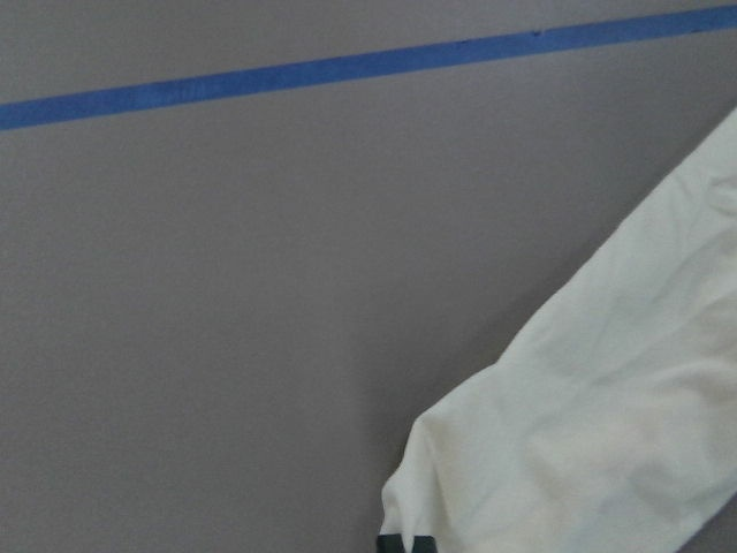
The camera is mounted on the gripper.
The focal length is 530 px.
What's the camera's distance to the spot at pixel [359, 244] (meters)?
~0.190 meters
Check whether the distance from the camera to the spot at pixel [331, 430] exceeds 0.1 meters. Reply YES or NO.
YES
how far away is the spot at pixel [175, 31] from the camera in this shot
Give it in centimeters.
~20.0 centimeters
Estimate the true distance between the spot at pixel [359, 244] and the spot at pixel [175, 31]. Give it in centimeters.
~10.7 centimeters
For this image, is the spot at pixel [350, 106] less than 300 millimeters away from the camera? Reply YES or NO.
YES
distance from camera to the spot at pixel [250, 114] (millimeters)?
~196 millimeters
